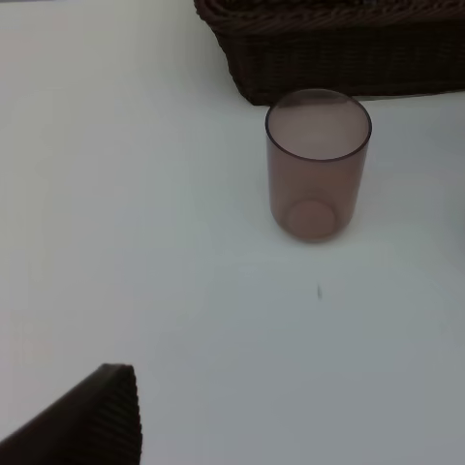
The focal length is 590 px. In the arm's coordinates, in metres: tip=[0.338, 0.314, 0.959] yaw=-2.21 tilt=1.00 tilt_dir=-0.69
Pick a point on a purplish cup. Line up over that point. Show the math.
Purplish cup: at (318, 165)
Where the gripper would land: below the picture
Error right in the picture ≈ 0.017 m
Error up in the picture ≈ 0.191 m
Picture right, in the arm's axes = (cos(yaw), sin(yaw)) = (cos(-2.21), sin(-2.21)) = (-0.597, -0.803)
Picture up, in the arm's axes = (-sin(yaw), cos(yaw)) = (0.803, -0.597)
Move = error right * picture right + error up * picture up = 0.017 * (-0.597, -0.803) + 0.191 * (0.803, -0.597) = (0.143, -0.128) m
New position = tip + move = (0.338, 0.314) + (0.143, -0.128) = (0.481, 0.186) m
Distance to move = sqrt(0.143^2 + (-0.128)^2) = 0.192 m
Lined up before moving (within 0.02 m)? 0.192 >= 0.02, so no
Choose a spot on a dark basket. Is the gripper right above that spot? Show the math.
Dark basket: at (367, 48)
Where the gripper would land: below the picture
Error right in the picture ≈ 0.064 m
Error up in the picture ≈ 0.350 m
Picture right, in the arm's axes = (cos(yaw), sin(yaw)) = (cos(-2.21), sin(-2.21)) = (-0.597, -0.803)
Picture up, in the arm's axes = (-sin(yaw), cos(yaw)) = (0.803, -0.597)
Move = error right * picture right + error up * picture up = 0.064 * (-0.597, -0.803) + 0.350 * (0.803, -0.597) = (0.243, -0.260) m
New position = tip + move = (0.338, 0.314) + (0.243, -0.260) = (0.581, 0.054) m
Distance to move = sqrt(0.243^2 + (-0.260)^2) = 0.356 m
Lined up (within 0.02 m)? 0.356 >= 0.02, so no
